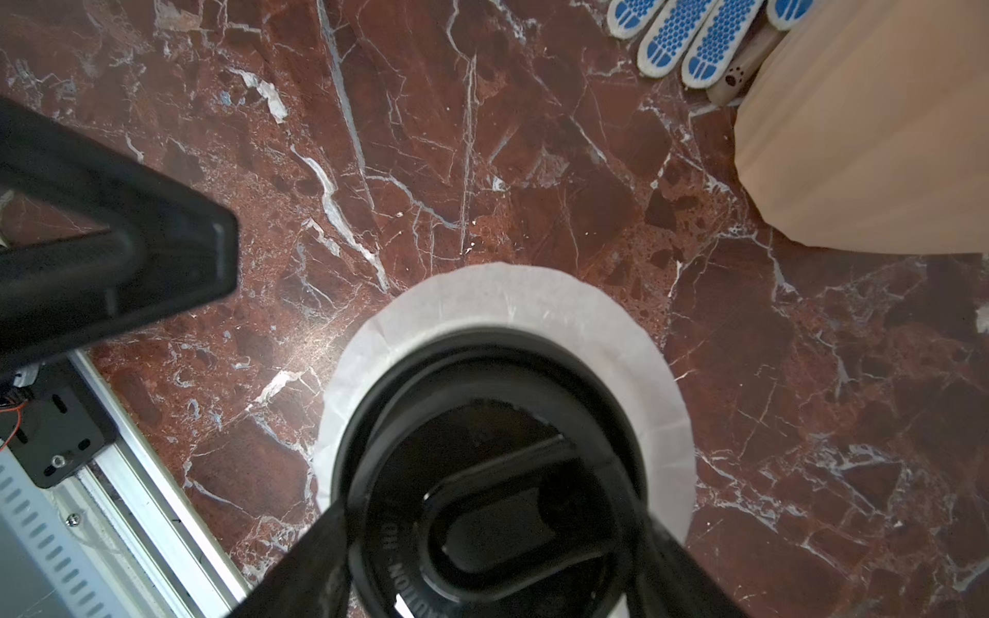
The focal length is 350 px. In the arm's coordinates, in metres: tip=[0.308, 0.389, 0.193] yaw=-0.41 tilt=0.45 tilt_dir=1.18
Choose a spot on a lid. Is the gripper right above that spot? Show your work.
Lid: pixel (451, 436)
Going straight down, the gripper lands at: (485, 508)
Offset right in the image ≈ -0.009 m
Offset up in the image ≈ 0.022 m
Image right, in the arm's axes = (cos(yaw), sin(yaw)) = (cos(-0.41), sin(-0.41)) = (0.917, -0.399)
Image up, in the arm's axes = (-sin(yaw), cos(yaw)) = (0.399, 0.917)
Move = offset right * image right + offset up * image up = -0.009 * (0.917, -0.399) + 0.022 * (0.399, 0.917) = (0.001, 0.024) m
New position = tip + move = (0.308, 0.389) + (0.001, 0.024) = (0.309, 0.413) m
Length of the move = sqrt(0.001^2 + 0.024^2) = 0.024 m
Lined up (within 0.02 m)? 0.024 >= 0.02, so no
